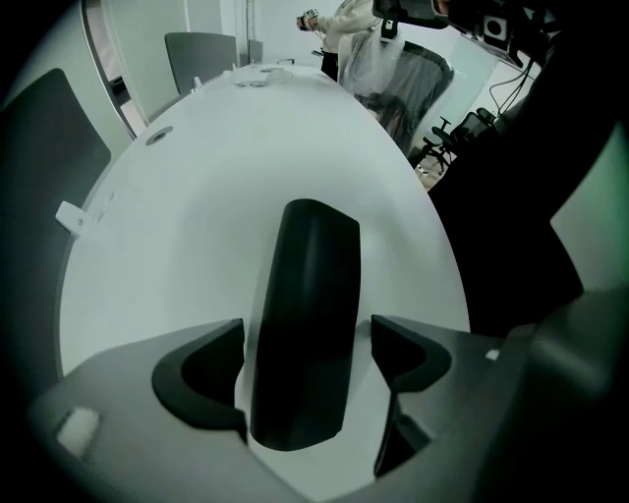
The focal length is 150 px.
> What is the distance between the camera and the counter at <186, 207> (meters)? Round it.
0.12 m
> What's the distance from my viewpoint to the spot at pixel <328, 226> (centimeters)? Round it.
10 cm
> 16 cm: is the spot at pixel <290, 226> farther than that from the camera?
no
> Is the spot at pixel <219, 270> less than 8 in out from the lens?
yes
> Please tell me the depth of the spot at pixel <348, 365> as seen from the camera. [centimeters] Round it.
10 cm
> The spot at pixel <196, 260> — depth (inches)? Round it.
4 in
